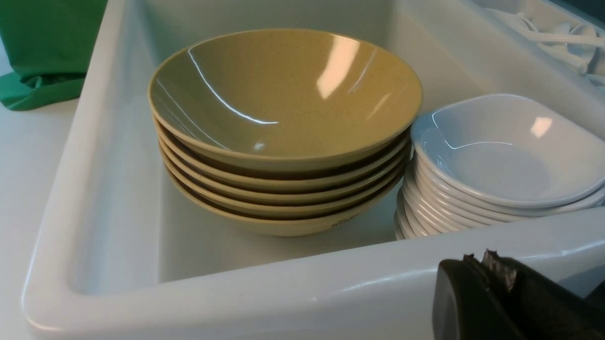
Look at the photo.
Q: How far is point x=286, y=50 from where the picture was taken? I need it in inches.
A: approximately 18.7 in
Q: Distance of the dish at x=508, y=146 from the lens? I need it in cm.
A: approximately 36.4 cm
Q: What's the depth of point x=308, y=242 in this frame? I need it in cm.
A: approximately 43.6 cm
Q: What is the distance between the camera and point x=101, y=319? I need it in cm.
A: approximately 21.4 cm
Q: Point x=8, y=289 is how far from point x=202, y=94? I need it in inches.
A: approximately 9.9 in
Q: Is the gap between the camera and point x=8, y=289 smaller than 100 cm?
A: yep
